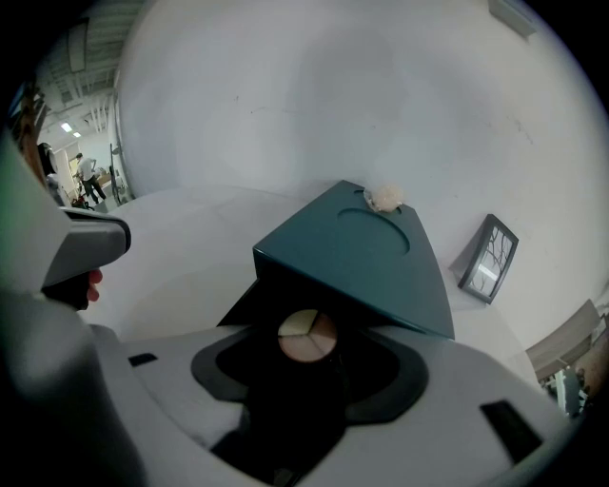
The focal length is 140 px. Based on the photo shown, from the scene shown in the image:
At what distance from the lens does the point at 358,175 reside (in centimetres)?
23.8

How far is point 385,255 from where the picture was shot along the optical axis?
109 mm

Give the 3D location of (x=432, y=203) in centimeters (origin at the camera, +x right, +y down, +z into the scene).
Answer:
(22.5, -8.0, 20.1)

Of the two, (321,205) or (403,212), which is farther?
(403,212)

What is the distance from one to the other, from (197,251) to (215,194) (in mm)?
180

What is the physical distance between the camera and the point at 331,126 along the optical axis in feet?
0.682

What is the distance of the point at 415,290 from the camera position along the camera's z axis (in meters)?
0.086

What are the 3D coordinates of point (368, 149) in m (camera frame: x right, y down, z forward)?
(0.107, -0.168, 0.206)

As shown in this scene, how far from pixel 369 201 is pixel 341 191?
0.151 ft

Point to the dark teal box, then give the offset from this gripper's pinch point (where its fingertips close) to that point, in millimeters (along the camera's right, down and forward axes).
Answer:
[366, 250], offset (56, -51, 3)

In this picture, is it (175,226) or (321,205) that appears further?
(175,226)

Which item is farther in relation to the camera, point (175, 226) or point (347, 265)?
point (175, 226)

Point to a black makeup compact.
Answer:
(307, 336)

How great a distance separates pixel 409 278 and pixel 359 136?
23.8 centimetres

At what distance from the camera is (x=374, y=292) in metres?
0.081

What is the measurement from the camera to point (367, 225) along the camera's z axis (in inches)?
5.50

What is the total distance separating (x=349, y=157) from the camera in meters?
0.227

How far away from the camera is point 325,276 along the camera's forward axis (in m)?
0.085

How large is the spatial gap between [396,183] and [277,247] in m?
0.243
